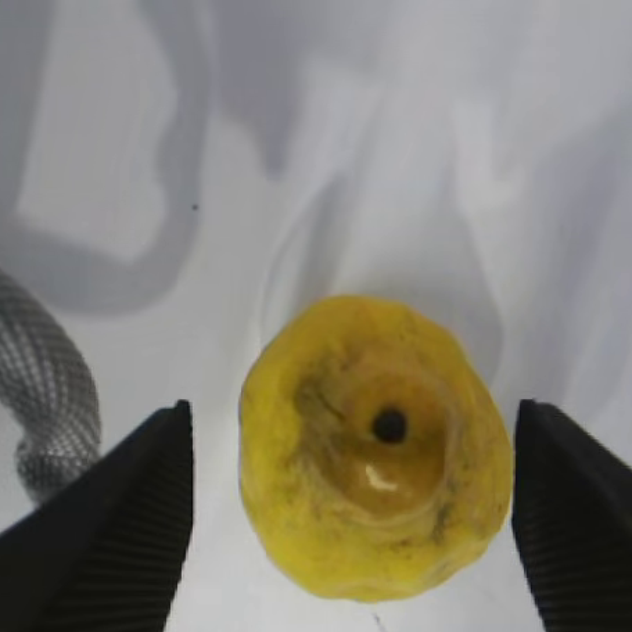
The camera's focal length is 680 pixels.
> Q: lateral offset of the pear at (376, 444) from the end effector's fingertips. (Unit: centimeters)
right by 0.5 centimetres
